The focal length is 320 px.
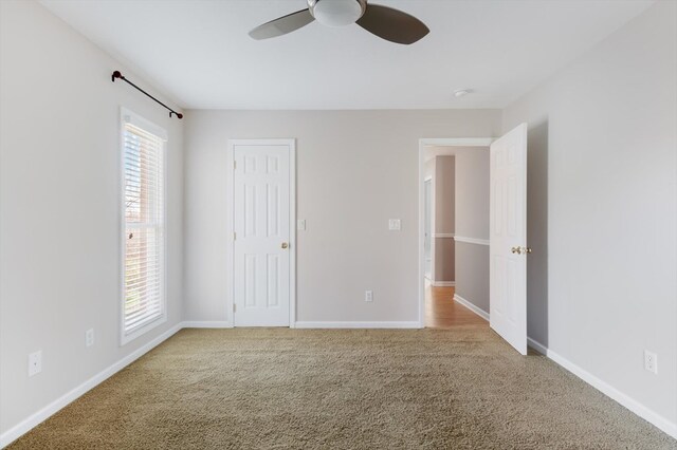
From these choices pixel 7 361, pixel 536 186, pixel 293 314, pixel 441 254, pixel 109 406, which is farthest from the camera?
pixel 441 254

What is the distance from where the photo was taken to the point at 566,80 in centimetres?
258

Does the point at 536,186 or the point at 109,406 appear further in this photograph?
the point at 536,186

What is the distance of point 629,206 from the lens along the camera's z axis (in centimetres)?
202

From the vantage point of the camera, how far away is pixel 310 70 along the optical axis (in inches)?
105

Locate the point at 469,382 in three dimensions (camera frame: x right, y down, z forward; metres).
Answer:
(0.97, 1.17, 2.34)

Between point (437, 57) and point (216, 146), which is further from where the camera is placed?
point (216, 146)

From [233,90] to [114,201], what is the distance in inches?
57.3

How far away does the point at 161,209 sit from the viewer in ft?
10.4

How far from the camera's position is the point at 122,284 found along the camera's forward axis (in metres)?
2.57

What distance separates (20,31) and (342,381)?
294 cm

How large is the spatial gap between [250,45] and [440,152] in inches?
171

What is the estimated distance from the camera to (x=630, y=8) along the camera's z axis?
1899mm

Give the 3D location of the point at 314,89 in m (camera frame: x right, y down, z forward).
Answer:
(-0.23, -1.30, 3.03)

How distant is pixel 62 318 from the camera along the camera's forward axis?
2039 millimetres

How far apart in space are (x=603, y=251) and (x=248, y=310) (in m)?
3.30

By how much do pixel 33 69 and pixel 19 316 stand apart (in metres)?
1.41

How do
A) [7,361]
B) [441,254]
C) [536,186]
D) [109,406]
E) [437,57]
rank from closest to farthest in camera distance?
[7,361] → [109,406] → [437,57] → [536,186] → [441,254]

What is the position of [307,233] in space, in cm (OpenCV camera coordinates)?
(-35, 10, 358)

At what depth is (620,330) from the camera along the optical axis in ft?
6.86

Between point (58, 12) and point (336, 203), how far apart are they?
8.49 ft

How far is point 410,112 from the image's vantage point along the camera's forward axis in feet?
11.7

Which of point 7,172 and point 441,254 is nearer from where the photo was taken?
point 7,172
